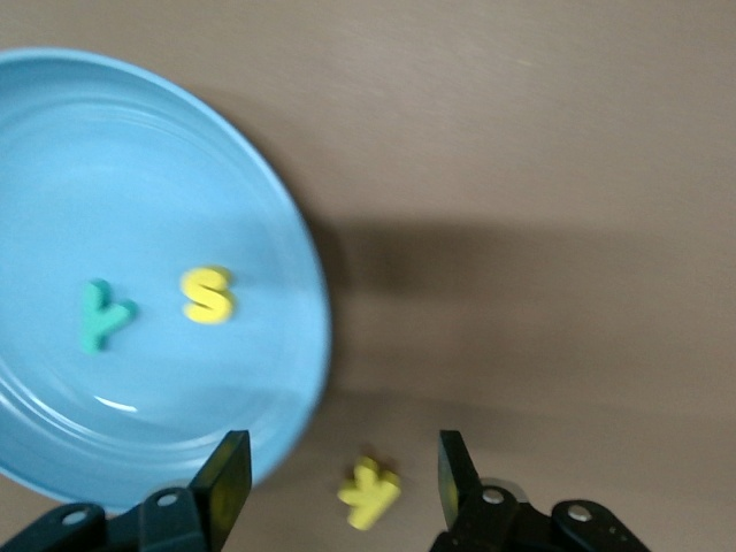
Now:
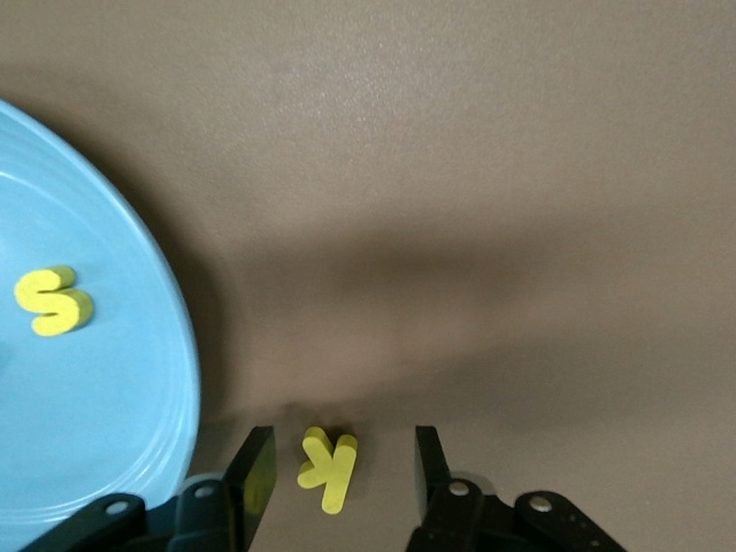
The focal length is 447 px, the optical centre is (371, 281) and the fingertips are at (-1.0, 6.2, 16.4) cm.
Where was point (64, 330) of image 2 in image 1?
[209, 322]
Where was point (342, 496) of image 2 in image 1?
[373, 519]
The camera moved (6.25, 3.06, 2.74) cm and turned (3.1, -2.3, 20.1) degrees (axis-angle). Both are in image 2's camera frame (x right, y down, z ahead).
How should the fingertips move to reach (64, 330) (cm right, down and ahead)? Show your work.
In image 1: (209, 322)
Lens distortion: small
With the camera's turn undone = (209, 322) rotated by (-3.1, 2.3, -20.1) degrees = (255, 395)
Disparity in x = 255 - 64 = 191 px
Pixels from centre = 255 - 371 = -116 px
Depth = (focal length * move right - pixels from centre * move ahead) / disparity = (447 * 6.25 - (-116) * 2.74) / 191 = (2793.75 - (-317.84)) / 191 = 3111.59 / 191 = 16.3 cm
Right of the camera = (x - centre x) * depth / focal length = (64 - 371) * 16.3 / 447 = -11.2 cm
Down from the camera = (y - centre y) * depth / focal length = (330 - 281) * 16.3 / 447 = 1.8 cm
Offset = (right, down, depth) - fingertips = (-11.2, 1.8, 16.3) - (-1.0, 6.2, 16.4) = (-10.2, -4.4, -0.1) cm
If I closed now, would that point be between the fingertips? no
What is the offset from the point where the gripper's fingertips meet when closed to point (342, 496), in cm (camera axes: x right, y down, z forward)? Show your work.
In image 1: (373, 519)
Lens distortion: small
With the camera's turn undone = (373, 519) rotated by (-3.1, 2.3, -20.1) degrees = (480, 533)
Disparity in x = 480 - 342 = 138 px
Pixels from centre = 480 - 371 = 109 px
Depth = (focal length * move right - pixels from centre * move ahead) / disparity = (447 * 6.25 - 109 * 2.74) / 138 = (2793.75 - 298.66) / 138 = 2495.09 / 138 = 18.1 cm
Right of the camera = (x - centre x) * depth / focal length = (342 - 371) * 18.1 / 447 = -1.2 cm
Down from the camera = (y - centre y) * depth / focal length = (496 - 281) * 18.1 / 447 = 8.7 cm
Offset = (right, down, depth) - fingertips = (-1.2, 8.7, 18.1) - (-1.0, 6.2, 16.4) = (-0.2, 2.5, 1.7) cm
If I closed now, would that point be between the fingertips? no
